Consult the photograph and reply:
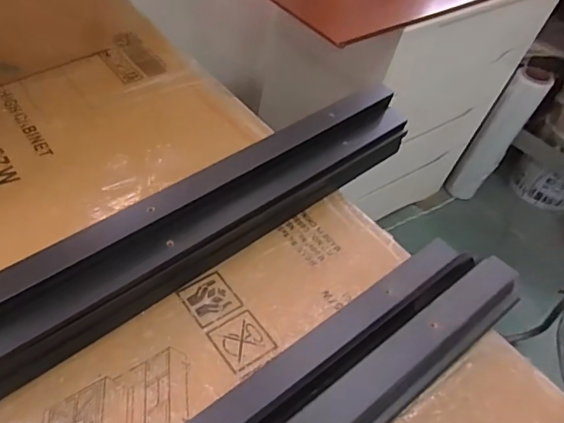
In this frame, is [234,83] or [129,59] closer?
[129,59]

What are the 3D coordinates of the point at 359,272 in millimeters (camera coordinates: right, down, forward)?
(97, 83, 641)

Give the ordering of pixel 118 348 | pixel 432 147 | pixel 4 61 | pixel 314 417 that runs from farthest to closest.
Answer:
pixel 432 147
pixel 4 61
pixel 118 348
pixel 314 417

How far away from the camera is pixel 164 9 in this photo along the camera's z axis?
1181 millimetres

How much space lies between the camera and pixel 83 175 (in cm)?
67.5

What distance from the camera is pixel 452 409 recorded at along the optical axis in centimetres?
54.2

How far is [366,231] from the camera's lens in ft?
2.291

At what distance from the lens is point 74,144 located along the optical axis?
2.317ft

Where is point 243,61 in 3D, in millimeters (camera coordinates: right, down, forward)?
(-116, -406, 1358)

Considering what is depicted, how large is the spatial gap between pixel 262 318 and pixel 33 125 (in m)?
0.470

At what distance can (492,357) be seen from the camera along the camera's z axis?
0.597 meters

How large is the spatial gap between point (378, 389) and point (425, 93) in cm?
105.3

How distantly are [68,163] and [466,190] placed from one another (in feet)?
4.989

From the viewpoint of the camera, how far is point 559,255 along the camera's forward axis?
1.849m

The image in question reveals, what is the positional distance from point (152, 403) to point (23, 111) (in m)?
0.520

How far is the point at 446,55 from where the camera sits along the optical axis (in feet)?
4.229

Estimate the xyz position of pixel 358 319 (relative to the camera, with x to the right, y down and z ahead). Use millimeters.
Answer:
(86, 128, 568)

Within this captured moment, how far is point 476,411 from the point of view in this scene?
1.799 ft

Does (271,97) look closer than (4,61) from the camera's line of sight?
No

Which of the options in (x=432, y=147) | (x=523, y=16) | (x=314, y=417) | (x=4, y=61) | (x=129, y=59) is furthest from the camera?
(x=432, y=147)

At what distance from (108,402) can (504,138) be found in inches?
63.05

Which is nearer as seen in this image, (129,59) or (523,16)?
(129,59)

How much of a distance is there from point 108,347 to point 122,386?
5.1 cm
